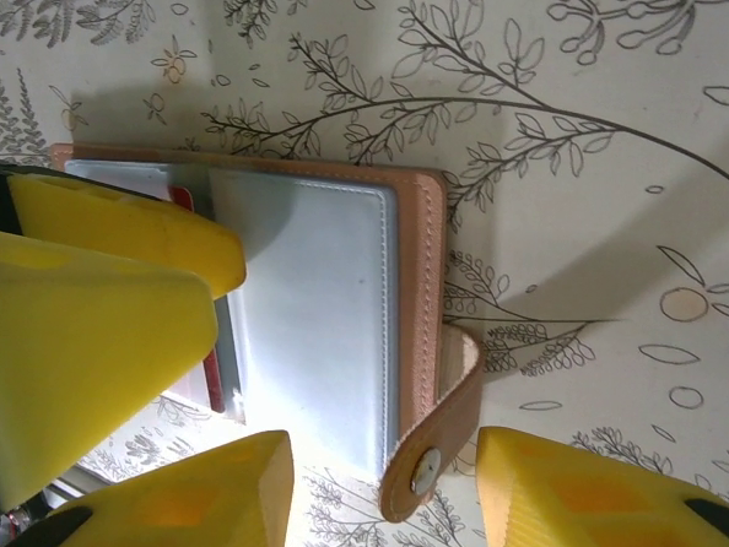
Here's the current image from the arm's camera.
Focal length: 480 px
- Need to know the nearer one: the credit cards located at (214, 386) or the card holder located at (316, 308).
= card holder
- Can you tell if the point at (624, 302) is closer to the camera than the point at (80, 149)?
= Yes.
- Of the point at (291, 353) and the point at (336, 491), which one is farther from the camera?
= point at (336, 491)
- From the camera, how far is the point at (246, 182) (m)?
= 0.135
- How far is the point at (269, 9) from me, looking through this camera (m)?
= 0.124
